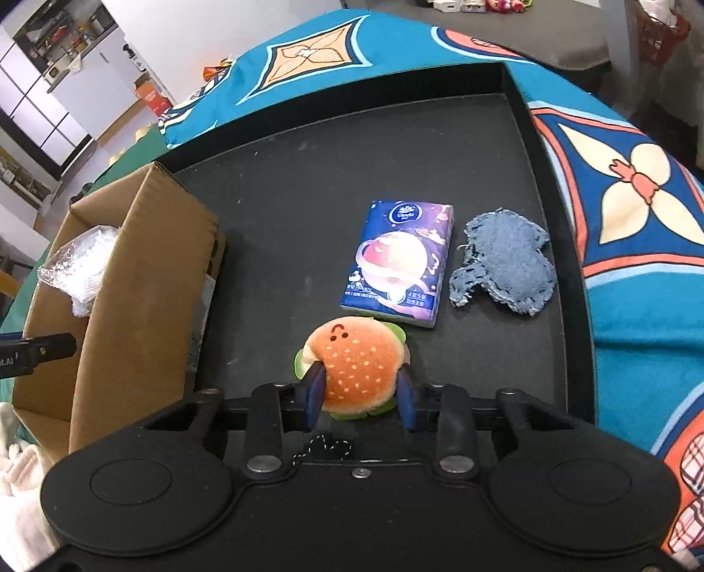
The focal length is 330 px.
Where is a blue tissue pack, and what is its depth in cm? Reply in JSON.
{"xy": [394, 280], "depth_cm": 17.4}
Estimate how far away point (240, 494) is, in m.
0.047
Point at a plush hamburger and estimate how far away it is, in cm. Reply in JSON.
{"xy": [360, 352], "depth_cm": 13.4}
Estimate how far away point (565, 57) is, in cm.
28.1
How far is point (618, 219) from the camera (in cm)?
17.1
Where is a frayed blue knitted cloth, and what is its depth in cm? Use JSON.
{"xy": [504, 261], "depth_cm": 16.4}
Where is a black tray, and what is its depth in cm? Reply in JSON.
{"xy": [291, 175], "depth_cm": 26.6}
